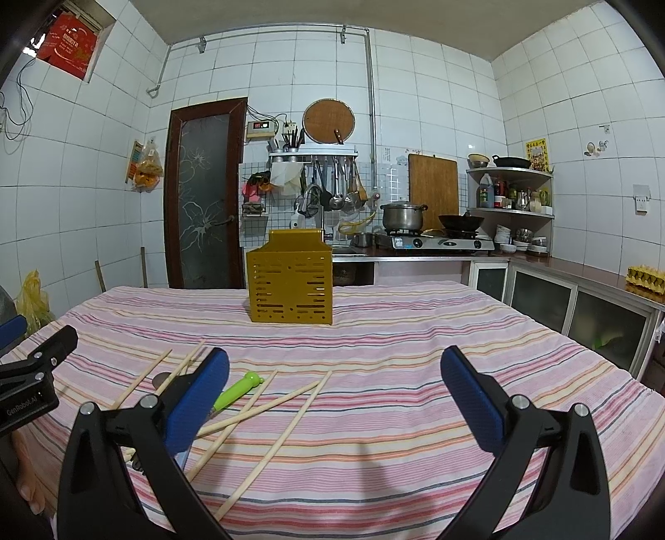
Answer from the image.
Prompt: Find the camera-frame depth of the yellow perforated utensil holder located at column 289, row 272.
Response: 43.8 cm

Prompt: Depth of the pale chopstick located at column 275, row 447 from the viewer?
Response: 17.3 cm

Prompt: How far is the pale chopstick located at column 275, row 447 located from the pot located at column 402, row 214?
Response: 138.1 cm

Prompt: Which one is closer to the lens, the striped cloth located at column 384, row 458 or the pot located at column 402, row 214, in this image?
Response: The striped cloth

